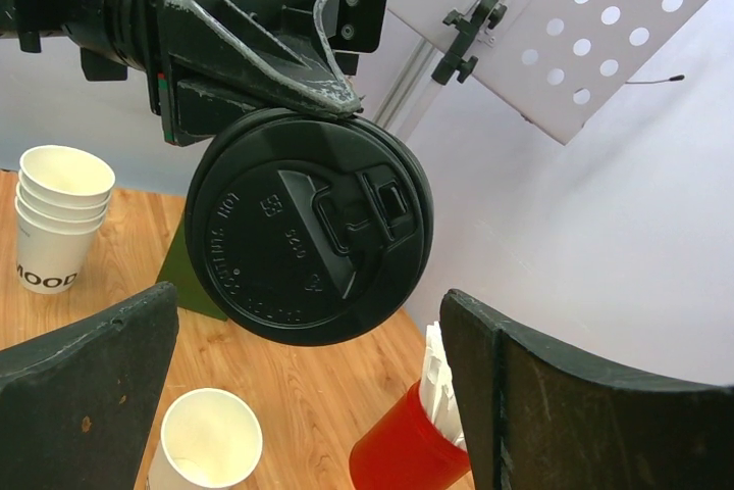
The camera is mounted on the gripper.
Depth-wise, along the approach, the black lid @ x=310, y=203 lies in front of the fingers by 21 mm.
